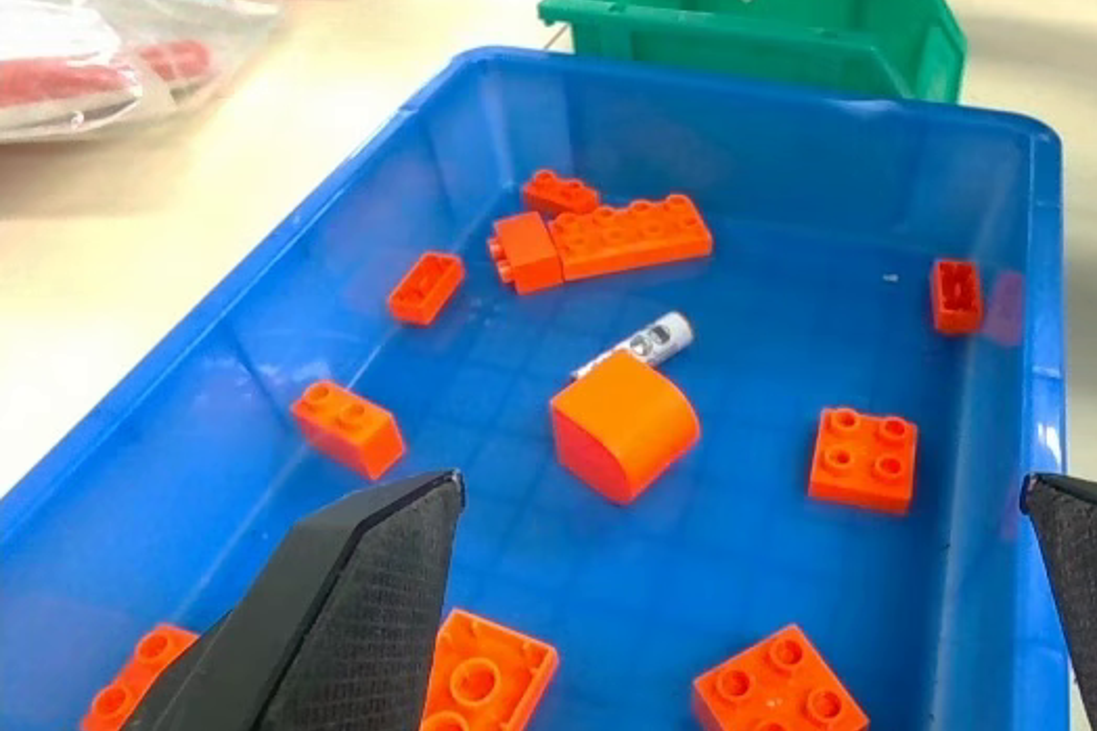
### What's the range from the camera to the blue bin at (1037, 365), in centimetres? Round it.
about 21 cm

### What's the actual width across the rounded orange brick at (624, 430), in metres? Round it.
about 0.04 m

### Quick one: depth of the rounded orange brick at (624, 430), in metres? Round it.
about 0.24 m

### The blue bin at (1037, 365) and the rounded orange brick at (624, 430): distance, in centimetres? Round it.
about 11 cm

